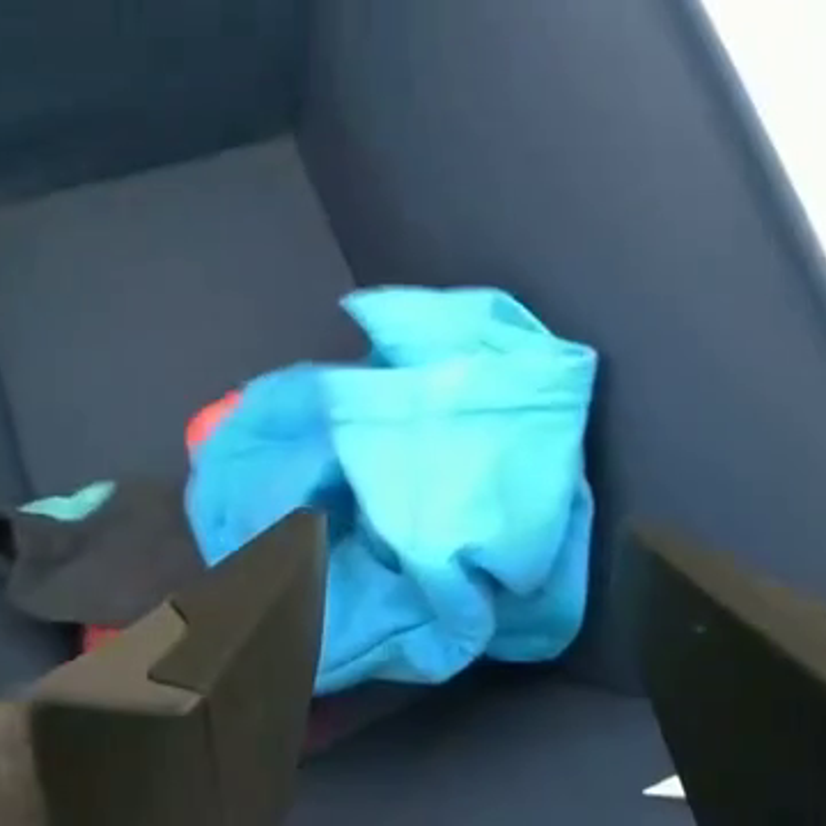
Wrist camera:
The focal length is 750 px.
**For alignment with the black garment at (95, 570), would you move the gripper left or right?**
Left.

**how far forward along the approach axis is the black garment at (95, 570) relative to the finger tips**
0.191 metres.

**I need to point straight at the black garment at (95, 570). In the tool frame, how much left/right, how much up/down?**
Left by 0.151 metres, then down by 0.124 metres.

